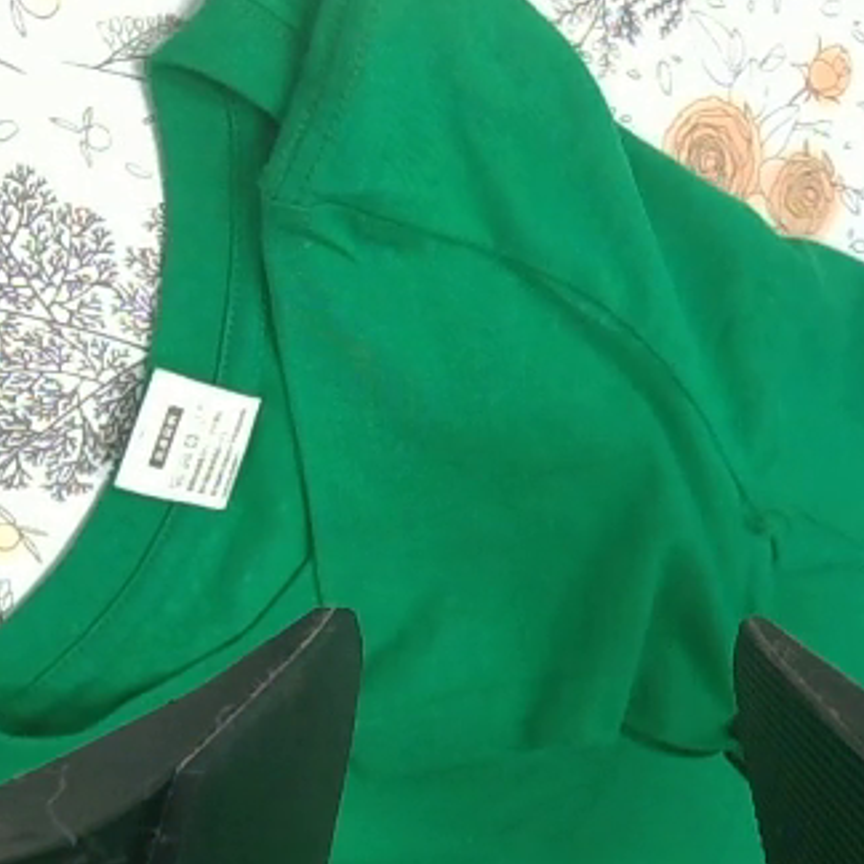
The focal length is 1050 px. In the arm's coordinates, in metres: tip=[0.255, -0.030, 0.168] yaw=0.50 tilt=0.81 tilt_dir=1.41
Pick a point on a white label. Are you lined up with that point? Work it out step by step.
White label: at (190, 433)
Spot straight below the gripper: (238, 454)
Error right in the image ≈ -0.011 m
Error up in the image ≈ 0.006 m
Image right, in the arm's axes = (cos(yaw), sin(yaw)) = (cos(0.50), sin(0.50)) = (0.878, 0.479)
Image up, in the arm's axes = (-sin(yaw), cos(yaw)) = (-0.479, 0.878)
Move = error right × image right + error up × image up = -0.011 × (0.878, 0.479) + 0.006 × (-0.479, 0.878) = (-0.013, 0.000) m
New position = tip + move = (0.255, -0.030) + (-0.013, 0.000) = (0.242, -0.030) m
Length of the move = √((-0.013)² + 0.000²) = 0.013 m
Lined up (within 0.02 m)? 0.013 < 0.02, so yes
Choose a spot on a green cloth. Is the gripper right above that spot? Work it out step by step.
Green cloth: at (582, 422)
Spot straight below the gripper: (238, 454)
Error right in the image ≈ 0.099 m
Error up in the image ≈ 0.000 m
Image right, in the arm's axes = (cos(yaw), sin(yaw)) = (cos(0.50), sin(0.50)) = (0.878, 0.479)
Image up, in the arm's axes = (-sin(yaw), cos(yaw)) = (-0.479, 0.878)
Move = error right × image right + error up × image up = 0.099 × (0.878, 0.479) + 0.000 × (-0.479, 0.878) = (0.087, 0.047) m
New position = tip + move = (0.255, -0.030) + (0.087, 0.047) = (0.342, 0.017) m
Length of the move = √(0.087² + 0.047²) = 0.099 m
Lined up (within 0.02 m)? 0.099 ≥ 0.02, so no
